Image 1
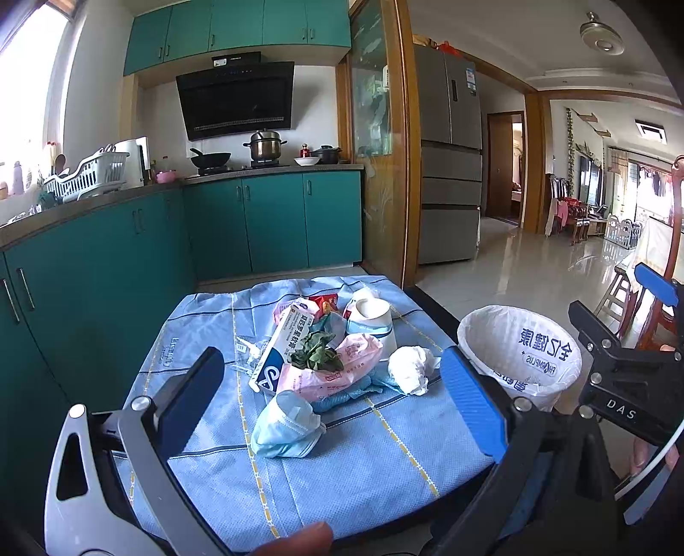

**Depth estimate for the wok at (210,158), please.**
161 centimeters.

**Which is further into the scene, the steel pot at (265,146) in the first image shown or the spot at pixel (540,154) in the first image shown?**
The spot at pixel (540,154) in the first image shown.

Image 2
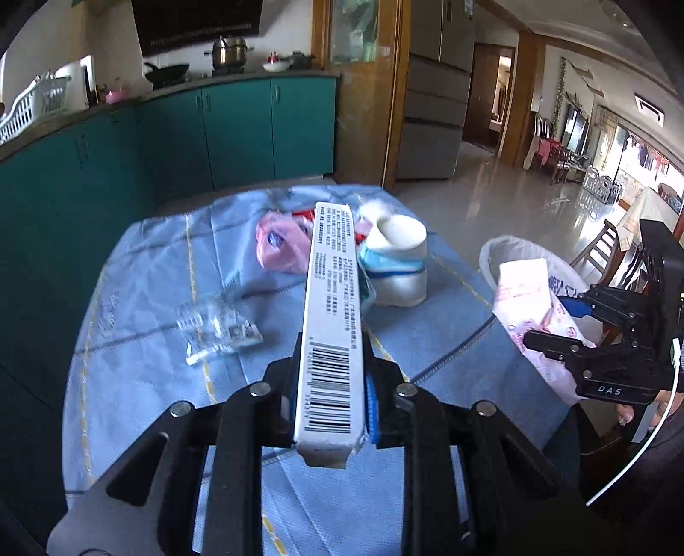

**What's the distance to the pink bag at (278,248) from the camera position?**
28 centimeters.

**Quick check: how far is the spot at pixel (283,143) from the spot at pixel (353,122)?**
47 centimeters.

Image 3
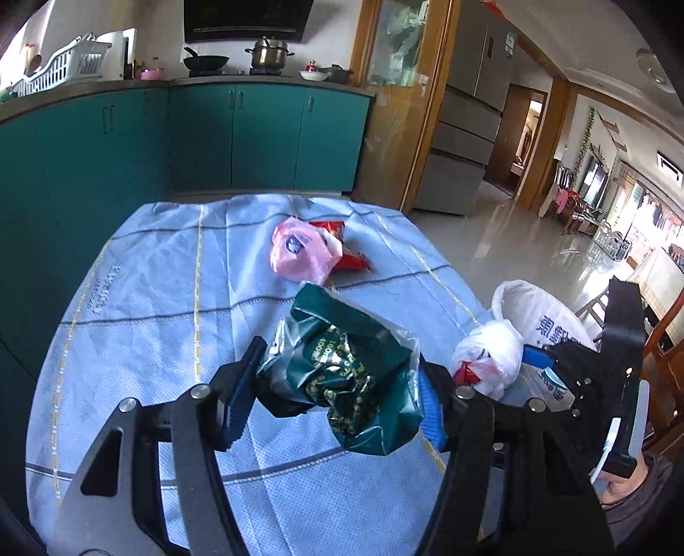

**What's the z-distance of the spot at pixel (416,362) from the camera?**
10 centimeters.

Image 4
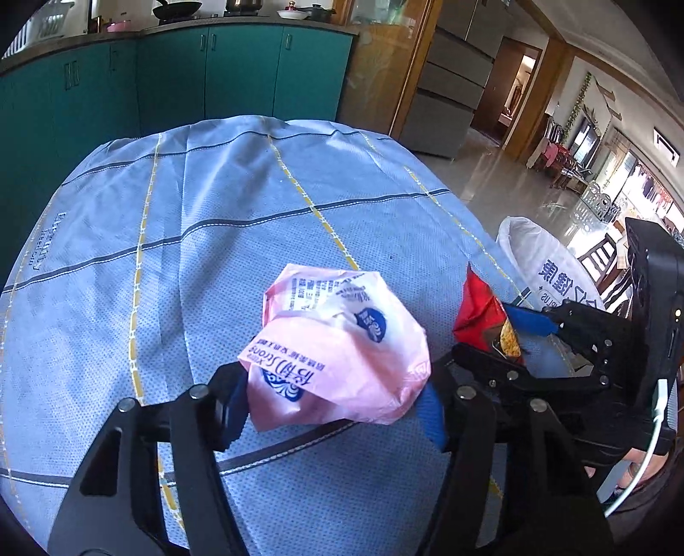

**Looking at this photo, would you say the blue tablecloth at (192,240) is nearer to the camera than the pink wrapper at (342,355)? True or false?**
False.

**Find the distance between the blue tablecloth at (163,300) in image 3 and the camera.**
24 centimeters.

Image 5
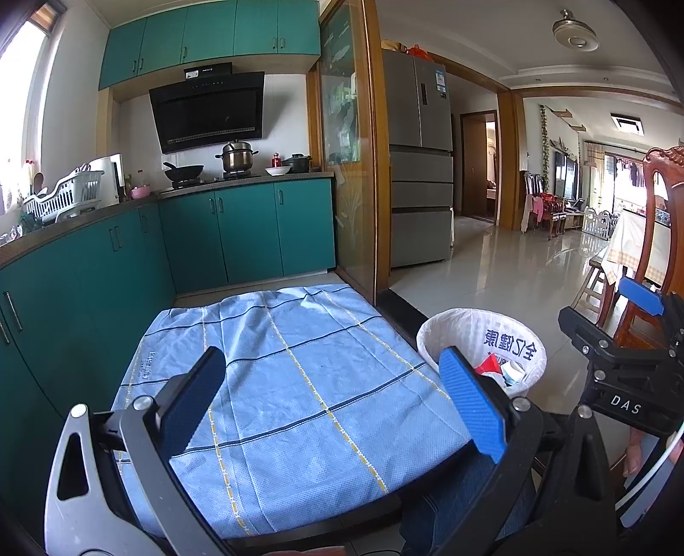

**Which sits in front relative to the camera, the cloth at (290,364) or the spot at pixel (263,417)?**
The spot at pixel (263,417).

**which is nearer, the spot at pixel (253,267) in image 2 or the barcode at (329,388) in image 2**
The barcode at (329,388) in image 2.

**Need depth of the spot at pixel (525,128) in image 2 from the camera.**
265 centimeters.

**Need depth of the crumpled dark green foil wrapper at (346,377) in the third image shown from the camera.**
9 centimeters.

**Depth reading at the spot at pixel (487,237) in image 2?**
138 centimeters.

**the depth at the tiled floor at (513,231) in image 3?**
213 centimeters.

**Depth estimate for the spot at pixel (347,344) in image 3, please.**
9 centimeters.

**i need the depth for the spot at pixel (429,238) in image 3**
159 centimeters.

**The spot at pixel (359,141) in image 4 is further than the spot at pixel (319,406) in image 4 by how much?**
26 centimeters.

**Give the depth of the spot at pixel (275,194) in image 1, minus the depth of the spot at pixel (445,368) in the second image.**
148 centimeters.

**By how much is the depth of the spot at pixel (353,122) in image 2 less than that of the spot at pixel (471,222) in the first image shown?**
61 centimeters.

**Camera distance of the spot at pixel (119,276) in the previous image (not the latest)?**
14 centimeters.

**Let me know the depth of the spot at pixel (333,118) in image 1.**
203 centimeters.

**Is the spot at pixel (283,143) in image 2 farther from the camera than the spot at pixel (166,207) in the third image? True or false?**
True.

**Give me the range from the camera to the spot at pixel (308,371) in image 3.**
9 centimeters.

